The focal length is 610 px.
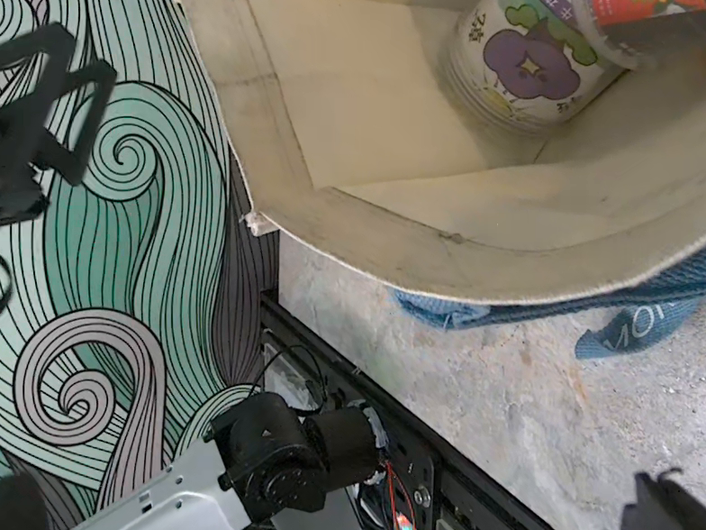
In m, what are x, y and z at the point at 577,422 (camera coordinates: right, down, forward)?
(0.132, 0.083, 0.385)

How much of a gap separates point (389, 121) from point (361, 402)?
1.209 ft

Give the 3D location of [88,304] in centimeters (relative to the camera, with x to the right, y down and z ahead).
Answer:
(-34.5, 4.4, 78.8)

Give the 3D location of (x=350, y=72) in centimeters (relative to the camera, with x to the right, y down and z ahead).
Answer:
(-0.1, -9.6, 31.0)

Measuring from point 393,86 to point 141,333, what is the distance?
627 mm

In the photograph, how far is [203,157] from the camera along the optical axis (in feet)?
2.669

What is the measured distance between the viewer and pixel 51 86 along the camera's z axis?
12.21 inches

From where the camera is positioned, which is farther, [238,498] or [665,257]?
[238,498]

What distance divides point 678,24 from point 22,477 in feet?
0.873

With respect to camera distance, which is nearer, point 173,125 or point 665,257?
point 665,257

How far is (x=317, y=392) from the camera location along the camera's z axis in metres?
0.730

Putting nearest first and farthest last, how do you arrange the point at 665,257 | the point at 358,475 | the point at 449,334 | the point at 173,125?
the point at 665,257, the point at 449,334, the point at 358,475, the point at 173,125

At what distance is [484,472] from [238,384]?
1.764 ft

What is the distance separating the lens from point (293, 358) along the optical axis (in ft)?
2.661

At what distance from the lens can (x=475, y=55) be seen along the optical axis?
1.133ft

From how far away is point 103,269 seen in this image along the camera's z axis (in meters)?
0.784

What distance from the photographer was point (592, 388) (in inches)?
14.64

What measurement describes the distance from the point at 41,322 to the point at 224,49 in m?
0.614

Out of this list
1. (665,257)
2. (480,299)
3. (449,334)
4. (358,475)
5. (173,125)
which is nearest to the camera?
(665,257)

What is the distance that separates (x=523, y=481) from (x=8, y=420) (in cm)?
64.3

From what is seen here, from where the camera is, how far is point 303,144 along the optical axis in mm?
273

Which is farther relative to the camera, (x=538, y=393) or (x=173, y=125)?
(x=173, y=125)

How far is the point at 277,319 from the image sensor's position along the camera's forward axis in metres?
0.855
